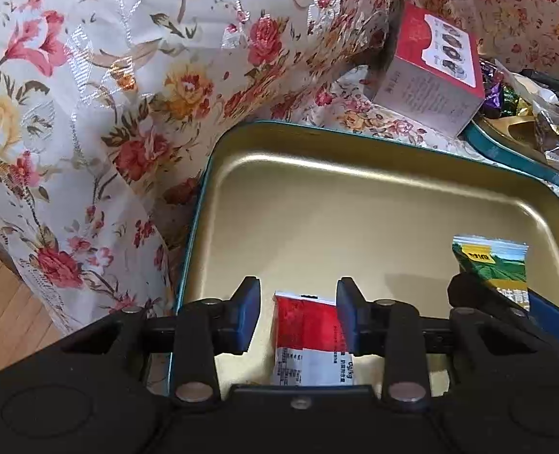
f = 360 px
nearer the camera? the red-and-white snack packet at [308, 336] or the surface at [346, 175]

The red-and-white snack packet at [308, 336]

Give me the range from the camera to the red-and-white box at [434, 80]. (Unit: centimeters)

28.9 cm

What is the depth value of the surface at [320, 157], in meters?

0.263 m

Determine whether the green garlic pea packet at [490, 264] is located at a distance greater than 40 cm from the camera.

No

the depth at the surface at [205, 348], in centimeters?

7.8 cm

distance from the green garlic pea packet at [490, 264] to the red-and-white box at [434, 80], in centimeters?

20.2 cm

